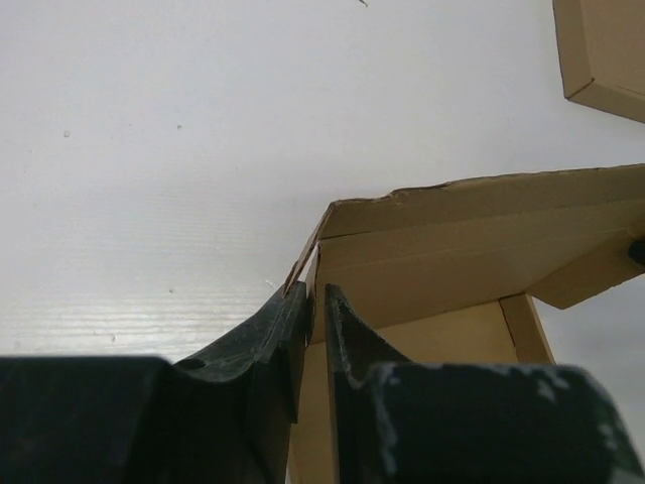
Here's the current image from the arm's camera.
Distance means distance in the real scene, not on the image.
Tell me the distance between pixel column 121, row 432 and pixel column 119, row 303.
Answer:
About 254 mm, straight-line.
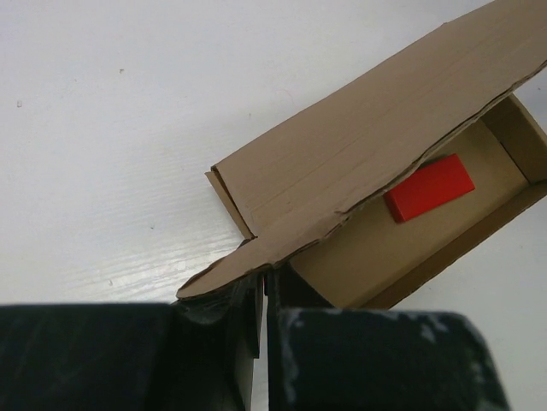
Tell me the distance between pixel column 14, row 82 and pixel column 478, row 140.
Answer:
About 356 mm, straight-line.
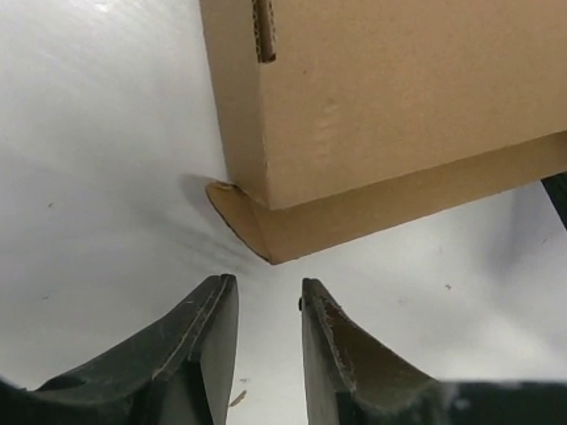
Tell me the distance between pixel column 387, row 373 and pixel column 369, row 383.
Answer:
About 7 mm, straight-line.
